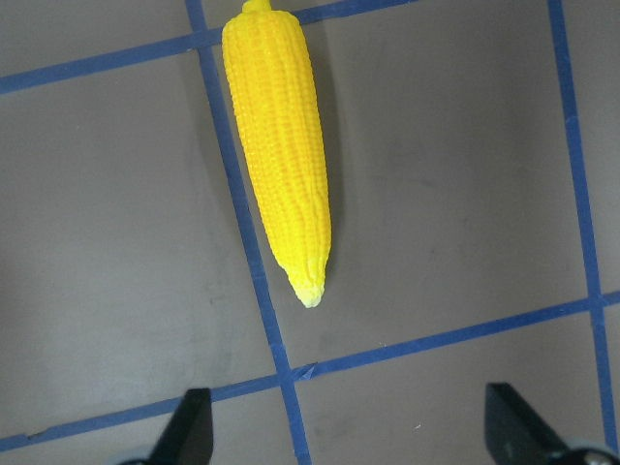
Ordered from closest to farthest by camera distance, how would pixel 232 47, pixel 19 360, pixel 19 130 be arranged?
pixel 232 47
pixel 19 130
pixel 19 360

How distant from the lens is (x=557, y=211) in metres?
0.322

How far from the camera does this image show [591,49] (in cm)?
30.6

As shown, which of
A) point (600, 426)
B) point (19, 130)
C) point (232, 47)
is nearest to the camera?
point (232, 47)

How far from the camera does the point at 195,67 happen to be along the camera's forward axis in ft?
0.956

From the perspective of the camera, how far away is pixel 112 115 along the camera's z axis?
11.48 inches

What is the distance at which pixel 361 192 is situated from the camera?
0.311 m

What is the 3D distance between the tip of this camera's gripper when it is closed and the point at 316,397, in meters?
0.182

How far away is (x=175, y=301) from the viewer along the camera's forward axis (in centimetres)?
31.3

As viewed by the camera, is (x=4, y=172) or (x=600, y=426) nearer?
(x=4, y=172)

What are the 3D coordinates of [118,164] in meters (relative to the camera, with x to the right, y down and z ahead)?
(-0.127, -0.046, 0.296)

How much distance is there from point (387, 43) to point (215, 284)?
0.200 m

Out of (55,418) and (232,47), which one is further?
(55,418)

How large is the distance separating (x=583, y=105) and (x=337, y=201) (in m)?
0.184

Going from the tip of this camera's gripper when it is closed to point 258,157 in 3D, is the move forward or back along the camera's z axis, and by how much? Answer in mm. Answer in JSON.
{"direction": "forward", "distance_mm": 107}

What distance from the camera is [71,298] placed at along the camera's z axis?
12.12 inches

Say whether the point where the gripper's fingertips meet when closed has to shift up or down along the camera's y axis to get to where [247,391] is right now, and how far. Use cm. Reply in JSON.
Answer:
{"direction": "down", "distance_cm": 5.7}

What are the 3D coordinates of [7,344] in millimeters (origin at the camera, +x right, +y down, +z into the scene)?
(-211, 76, 310)

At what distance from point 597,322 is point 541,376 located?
59 mm

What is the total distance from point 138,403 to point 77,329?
0.068m

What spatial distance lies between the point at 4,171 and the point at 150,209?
0.096m

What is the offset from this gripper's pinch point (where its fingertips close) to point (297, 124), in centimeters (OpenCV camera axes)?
(-2.0, -12.2, 10.4)

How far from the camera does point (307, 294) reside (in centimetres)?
29.0

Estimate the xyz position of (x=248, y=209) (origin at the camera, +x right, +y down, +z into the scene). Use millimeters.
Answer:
(-43, -17, 307)

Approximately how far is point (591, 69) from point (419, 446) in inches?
11.76

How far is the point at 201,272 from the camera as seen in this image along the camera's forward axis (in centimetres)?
31.1
